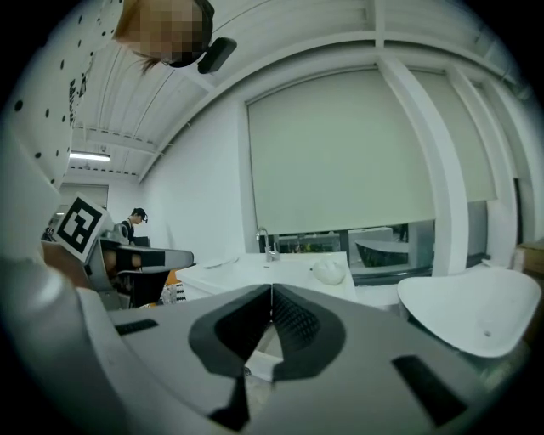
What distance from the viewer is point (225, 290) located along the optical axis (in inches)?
19.02

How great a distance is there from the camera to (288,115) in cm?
104.6

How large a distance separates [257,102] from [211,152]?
2.660 ft

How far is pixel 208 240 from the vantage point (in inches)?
49.90

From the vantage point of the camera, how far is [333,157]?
0.903m

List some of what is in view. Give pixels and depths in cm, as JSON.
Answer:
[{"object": "counter", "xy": [254, 274], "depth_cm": 74.4}]

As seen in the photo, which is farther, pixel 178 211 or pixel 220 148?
pixel 178 211

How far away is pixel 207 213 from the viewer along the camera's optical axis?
1265 mm

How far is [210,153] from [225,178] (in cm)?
44.6

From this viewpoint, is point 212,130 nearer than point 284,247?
Yes

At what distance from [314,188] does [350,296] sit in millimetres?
813

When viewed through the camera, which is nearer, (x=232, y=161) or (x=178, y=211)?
(x=232, y=161)

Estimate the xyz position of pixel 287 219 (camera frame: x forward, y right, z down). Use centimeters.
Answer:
(108.3, 12.2, 1.6)

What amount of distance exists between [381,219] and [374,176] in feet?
1.059

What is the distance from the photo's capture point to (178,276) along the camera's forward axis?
2.219 feet

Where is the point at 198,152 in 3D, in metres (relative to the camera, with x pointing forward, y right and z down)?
(1.369, -0.939, -0.819)

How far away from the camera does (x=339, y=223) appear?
2.967 ft

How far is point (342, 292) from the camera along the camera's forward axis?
392mm
